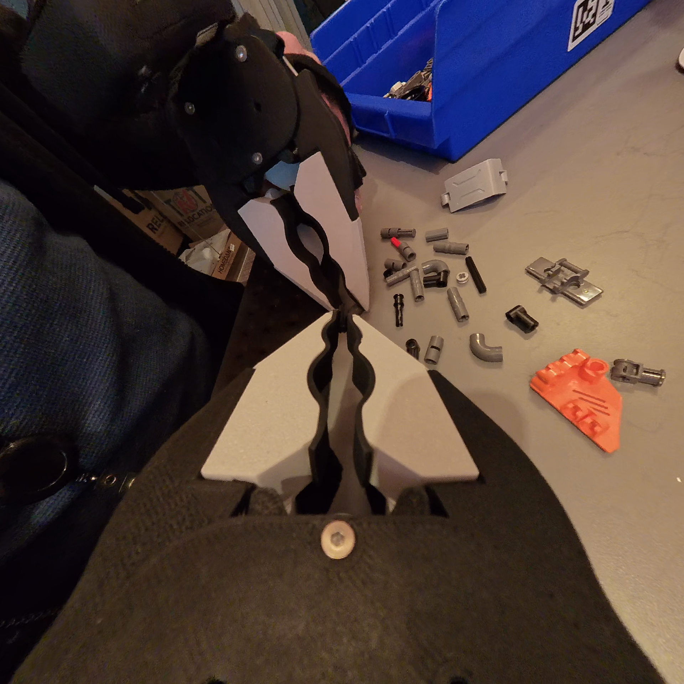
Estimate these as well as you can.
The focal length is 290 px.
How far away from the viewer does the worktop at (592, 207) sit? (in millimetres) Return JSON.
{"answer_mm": 175}
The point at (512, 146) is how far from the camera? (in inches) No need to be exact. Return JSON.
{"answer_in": 9}
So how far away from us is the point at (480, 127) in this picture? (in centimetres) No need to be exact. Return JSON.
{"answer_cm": 24}
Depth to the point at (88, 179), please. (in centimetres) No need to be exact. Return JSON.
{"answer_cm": 26}
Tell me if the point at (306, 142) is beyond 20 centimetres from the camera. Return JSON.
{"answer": false}
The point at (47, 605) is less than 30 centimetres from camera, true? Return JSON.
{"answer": true}
